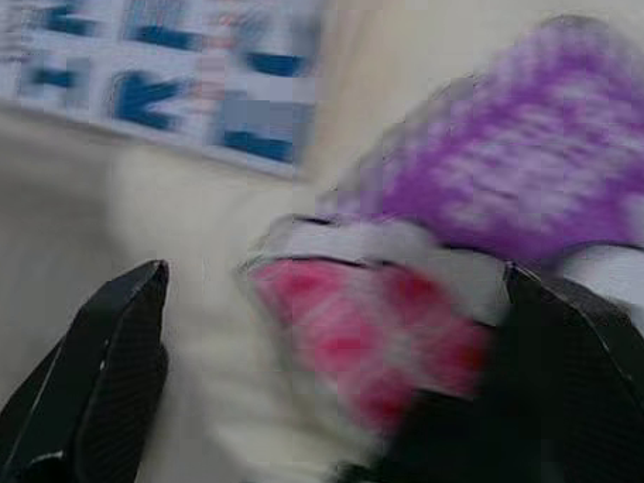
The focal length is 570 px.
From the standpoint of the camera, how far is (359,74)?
0.26 m

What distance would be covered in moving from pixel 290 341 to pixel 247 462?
75 millimetres

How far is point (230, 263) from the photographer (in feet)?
0.81

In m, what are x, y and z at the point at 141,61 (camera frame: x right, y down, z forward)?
(-0.085, -0.085, 0.261)

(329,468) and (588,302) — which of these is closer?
(588,302)

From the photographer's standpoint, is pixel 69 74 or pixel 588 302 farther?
pixel 69 74

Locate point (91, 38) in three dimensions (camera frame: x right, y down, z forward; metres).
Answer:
(-0.112, -0.098, 0.265)

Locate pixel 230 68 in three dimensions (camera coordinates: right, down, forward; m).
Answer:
(-0.043, -0.081, 0.261)

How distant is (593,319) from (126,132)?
8.87 inches

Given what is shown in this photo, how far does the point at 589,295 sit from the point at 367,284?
14.1cm

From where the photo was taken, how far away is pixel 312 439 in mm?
256

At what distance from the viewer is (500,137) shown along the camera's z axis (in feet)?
0.80

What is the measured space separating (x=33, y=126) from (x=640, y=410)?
28.0 cm

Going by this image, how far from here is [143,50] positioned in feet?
0.86

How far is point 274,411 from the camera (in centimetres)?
26.0

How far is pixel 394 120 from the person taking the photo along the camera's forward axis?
254mm

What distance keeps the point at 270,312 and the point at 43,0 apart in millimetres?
192

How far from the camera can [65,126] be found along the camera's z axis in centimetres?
26.5

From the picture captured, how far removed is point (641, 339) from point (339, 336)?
0.15 meters

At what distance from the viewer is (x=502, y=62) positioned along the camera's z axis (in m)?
0.26

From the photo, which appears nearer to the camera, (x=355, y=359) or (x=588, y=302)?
(x=588, y=302)
